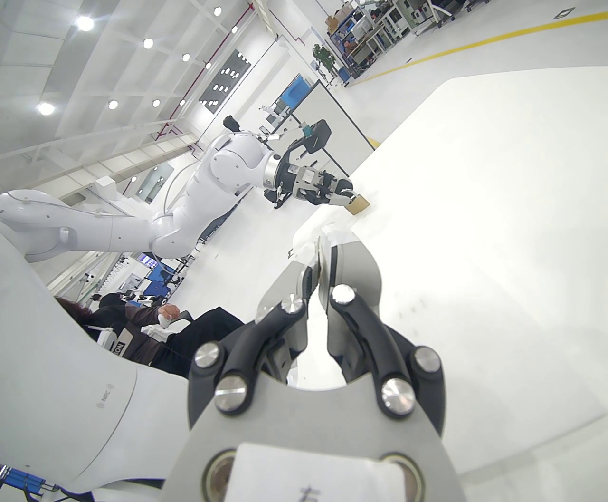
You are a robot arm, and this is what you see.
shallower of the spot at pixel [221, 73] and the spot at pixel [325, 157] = spot at pixel [325, 157]
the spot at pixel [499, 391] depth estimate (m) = 0.16
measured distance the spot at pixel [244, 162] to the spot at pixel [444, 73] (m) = 3.02
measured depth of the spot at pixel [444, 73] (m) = 2.32
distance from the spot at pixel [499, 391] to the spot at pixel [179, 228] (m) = 0.59
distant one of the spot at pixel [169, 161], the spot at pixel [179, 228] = spot at pixel [169, 161]
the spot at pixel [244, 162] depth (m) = 0.43
